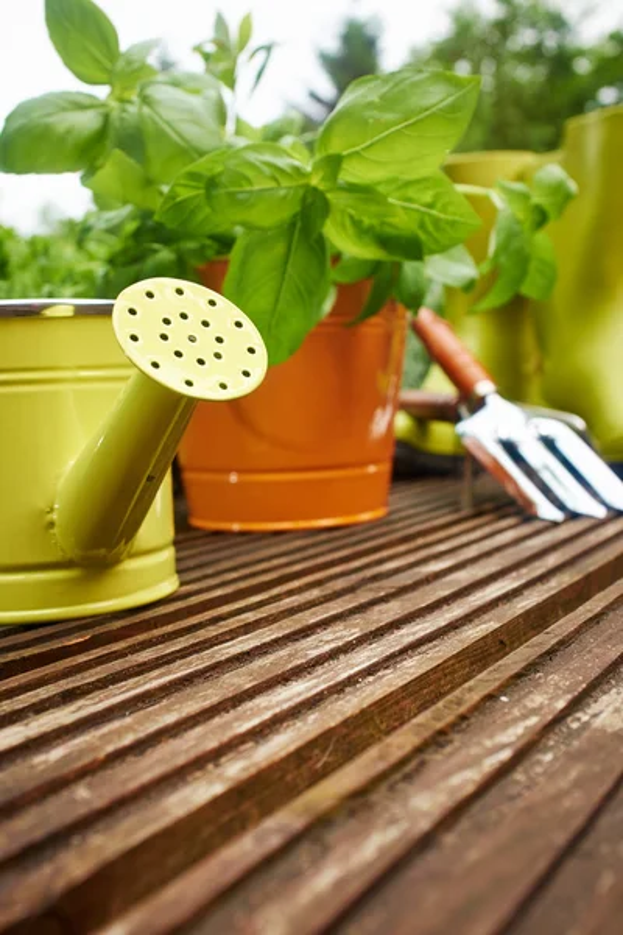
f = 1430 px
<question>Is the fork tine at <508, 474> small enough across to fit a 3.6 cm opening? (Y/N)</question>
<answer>Y.</answer>
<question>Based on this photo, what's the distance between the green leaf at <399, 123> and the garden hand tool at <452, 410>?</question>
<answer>35.6 cm.</answer>
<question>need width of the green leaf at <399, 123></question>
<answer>5.8 cm.</answer>
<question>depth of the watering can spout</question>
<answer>65.7 cm.</answer>
